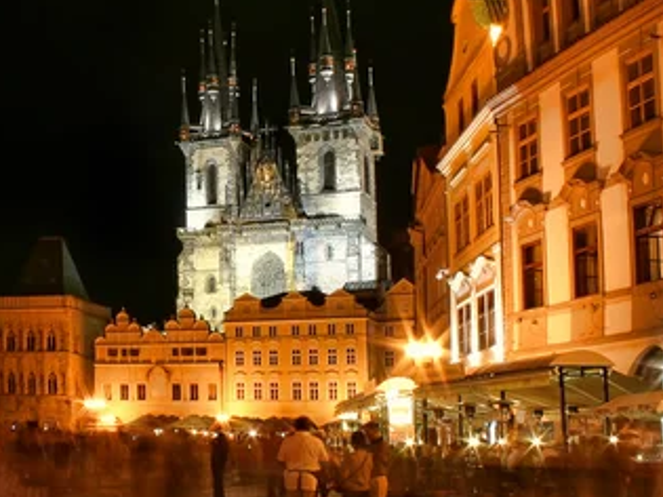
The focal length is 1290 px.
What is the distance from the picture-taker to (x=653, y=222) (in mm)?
22967

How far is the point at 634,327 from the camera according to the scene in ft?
76.5

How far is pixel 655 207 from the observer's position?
22.9 m

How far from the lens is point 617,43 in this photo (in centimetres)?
2416

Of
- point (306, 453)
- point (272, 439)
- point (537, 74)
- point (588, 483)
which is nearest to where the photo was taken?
point (306, 453)

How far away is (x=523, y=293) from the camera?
2773 cm

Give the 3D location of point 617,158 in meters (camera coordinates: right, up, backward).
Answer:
(5.23, 1.64, -24.19)

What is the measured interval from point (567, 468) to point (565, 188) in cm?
545

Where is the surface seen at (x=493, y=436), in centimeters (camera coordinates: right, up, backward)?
(421, -491, -3417)

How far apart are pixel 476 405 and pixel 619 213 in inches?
324

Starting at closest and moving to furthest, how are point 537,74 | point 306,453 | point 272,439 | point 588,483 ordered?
point 306,453, point 588,483, point 537,74, point 272,439

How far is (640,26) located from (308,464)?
12056 mm

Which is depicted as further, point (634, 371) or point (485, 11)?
point (485, 11)

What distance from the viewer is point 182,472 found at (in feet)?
66.9

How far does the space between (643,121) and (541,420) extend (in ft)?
33.6

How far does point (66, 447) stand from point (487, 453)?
8439 mm

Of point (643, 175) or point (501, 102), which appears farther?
point (501, 102)

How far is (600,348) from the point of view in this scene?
79.7 feet

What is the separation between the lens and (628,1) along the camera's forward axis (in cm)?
2421

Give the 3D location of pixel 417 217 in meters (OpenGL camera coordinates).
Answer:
(3.35, 1.19, -50.88)

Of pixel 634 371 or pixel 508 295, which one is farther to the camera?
pixel 508 295

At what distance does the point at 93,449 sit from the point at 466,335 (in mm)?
11142

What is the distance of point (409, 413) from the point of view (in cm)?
3668
